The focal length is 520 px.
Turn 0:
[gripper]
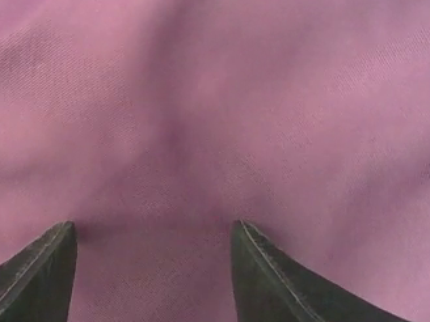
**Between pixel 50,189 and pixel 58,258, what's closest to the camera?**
Pixel 58,258

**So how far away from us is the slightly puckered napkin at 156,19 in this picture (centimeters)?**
Around 13.7 cm

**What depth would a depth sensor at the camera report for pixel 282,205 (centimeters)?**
Around 15.2 cm

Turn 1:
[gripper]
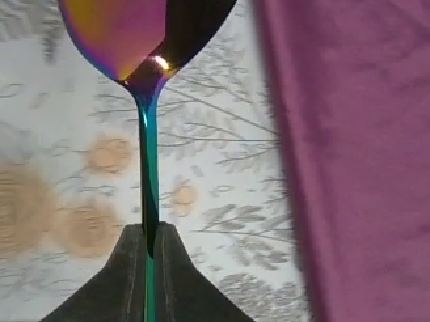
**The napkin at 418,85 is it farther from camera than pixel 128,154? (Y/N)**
Y

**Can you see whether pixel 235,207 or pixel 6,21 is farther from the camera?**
Pixel 235,207

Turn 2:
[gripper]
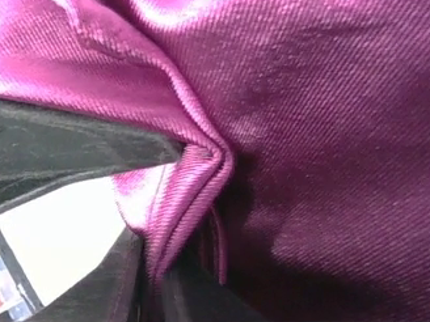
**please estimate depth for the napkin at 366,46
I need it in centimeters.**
Around 7.7 cm

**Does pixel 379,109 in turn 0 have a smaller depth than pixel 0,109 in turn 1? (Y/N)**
Y

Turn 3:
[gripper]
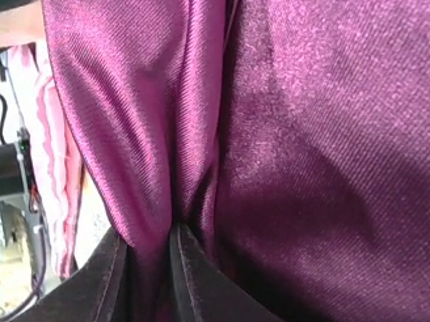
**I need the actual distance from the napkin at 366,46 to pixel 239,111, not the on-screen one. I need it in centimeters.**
Around 4.3 cm

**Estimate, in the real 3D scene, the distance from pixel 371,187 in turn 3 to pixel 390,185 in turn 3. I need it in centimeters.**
Around 0.4 cm

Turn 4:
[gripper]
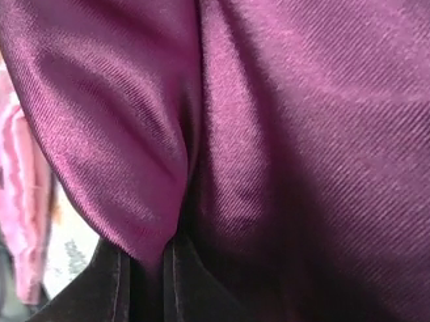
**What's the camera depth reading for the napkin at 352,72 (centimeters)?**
Around 8.7 cm

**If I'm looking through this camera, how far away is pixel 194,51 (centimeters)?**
Around 11.5 cm

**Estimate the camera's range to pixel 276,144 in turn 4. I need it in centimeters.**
Around 10.7 cm

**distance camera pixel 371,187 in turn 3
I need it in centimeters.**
Around 8.6 cm

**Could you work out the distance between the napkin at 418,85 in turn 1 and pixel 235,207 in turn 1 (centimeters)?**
Around 12.9 cm

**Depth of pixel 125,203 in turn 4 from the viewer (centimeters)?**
Around 11.1 cm

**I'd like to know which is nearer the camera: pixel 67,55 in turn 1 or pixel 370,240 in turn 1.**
Pixel 67,55 in turn 1

